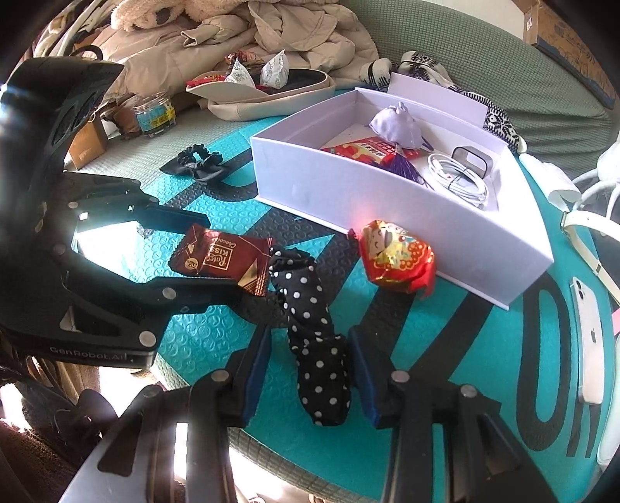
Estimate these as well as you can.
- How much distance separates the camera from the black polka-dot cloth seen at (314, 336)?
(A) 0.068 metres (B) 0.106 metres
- (B)
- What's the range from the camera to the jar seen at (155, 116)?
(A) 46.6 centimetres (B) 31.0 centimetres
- (B)
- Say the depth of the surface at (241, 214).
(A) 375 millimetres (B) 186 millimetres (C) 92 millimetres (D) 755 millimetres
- (B)
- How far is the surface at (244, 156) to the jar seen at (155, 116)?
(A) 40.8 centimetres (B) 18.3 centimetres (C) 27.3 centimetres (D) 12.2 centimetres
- (C)
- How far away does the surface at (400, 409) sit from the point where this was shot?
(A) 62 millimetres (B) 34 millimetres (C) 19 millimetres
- (A)
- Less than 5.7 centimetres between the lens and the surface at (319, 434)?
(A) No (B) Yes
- (A)
